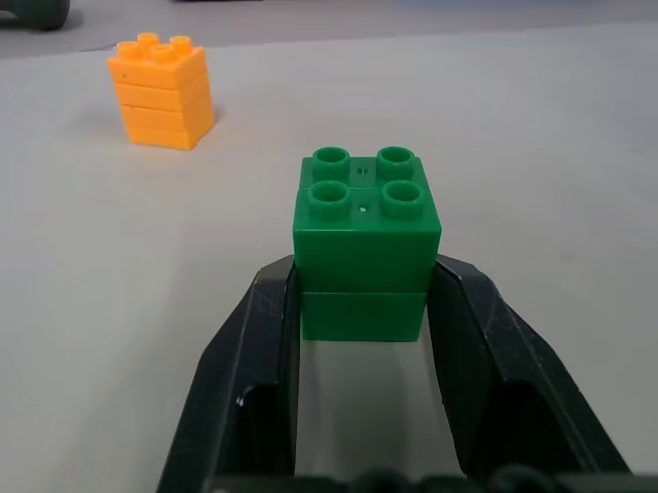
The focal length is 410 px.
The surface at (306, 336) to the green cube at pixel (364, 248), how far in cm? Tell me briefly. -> About 3.2 cm apart.
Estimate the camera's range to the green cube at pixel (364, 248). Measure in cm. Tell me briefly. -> Looks like 8.8 cm.
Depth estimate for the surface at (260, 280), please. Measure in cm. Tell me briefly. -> About 8.3 cm.
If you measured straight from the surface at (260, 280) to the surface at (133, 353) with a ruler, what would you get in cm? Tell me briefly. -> About 5.1 cm apart.
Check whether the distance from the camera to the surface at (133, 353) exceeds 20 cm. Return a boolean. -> false
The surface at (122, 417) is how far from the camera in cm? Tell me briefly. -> It's roughly 9.5 cm from the lens.
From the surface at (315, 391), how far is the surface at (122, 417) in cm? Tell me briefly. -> Around 4.6 cm, point to point.
